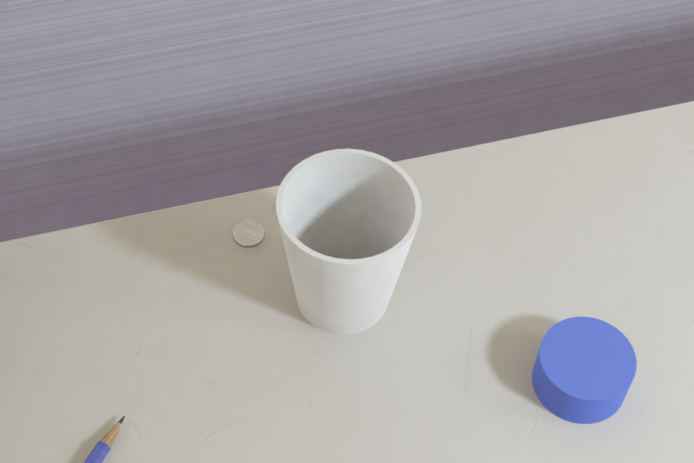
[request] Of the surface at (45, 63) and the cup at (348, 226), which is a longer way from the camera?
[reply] The surface at (45, 63) is more distant.
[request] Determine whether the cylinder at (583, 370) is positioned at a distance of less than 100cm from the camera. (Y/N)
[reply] Y
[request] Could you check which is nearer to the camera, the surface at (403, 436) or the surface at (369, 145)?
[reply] The surface at (403, 436), by the look of it.
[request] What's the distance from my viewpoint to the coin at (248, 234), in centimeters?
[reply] Roughly 74.6cm.
